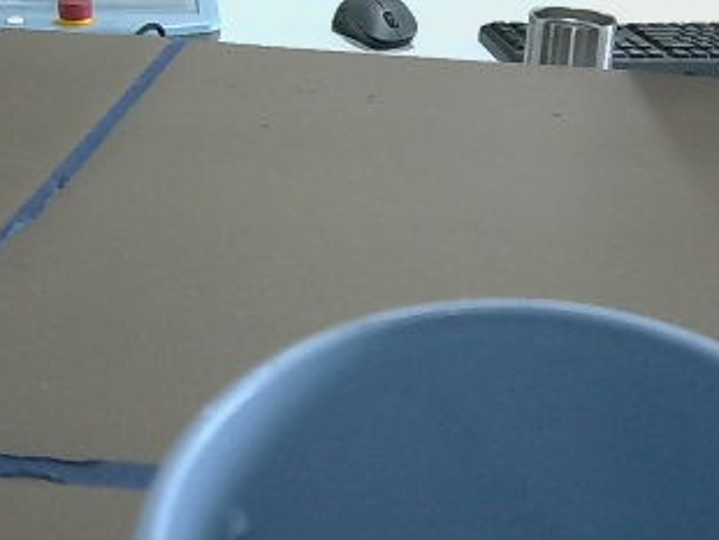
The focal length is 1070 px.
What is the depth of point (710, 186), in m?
0.500
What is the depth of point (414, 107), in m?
0.574
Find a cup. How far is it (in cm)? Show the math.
Location: (567, 35)
Edge pixels: (528, 34), (613, 39)
Apparent size = sqrt((613 - 528)**2 + (39 - 34)**2) = 85 px
Real size ~ 5.5 cm
Distance from the camera = focal length * real size / apparent size = 1070 * 5.5 / 85 = 69.2 cm
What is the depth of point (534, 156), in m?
0.520
